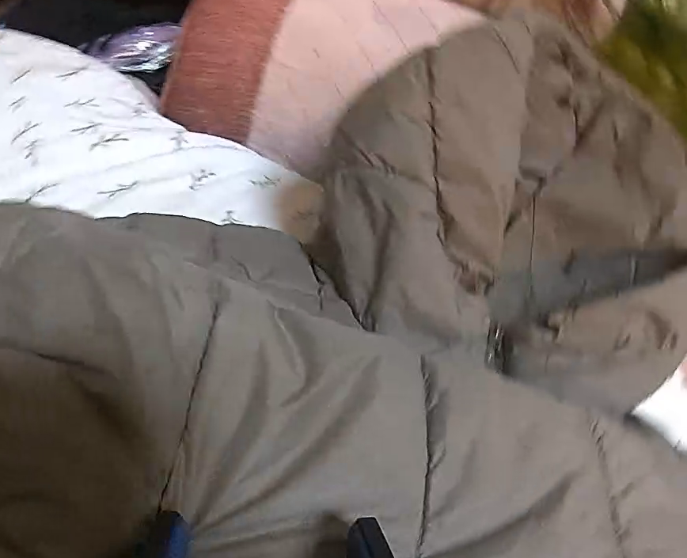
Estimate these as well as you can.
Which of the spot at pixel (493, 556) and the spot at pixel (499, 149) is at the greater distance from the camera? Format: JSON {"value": "spot at pixel (499, 149)"}
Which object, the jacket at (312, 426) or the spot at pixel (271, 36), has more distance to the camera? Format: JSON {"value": "spot at pixel (271, 36)"}
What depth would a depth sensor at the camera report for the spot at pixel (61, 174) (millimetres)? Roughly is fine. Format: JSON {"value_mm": 272}
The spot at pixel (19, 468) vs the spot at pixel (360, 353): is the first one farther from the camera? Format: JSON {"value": false}
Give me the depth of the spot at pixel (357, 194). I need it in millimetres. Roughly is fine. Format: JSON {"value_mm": 230}
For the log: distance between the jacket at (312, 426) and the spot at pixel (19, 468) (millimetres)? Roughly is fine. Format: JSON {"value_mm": 77}
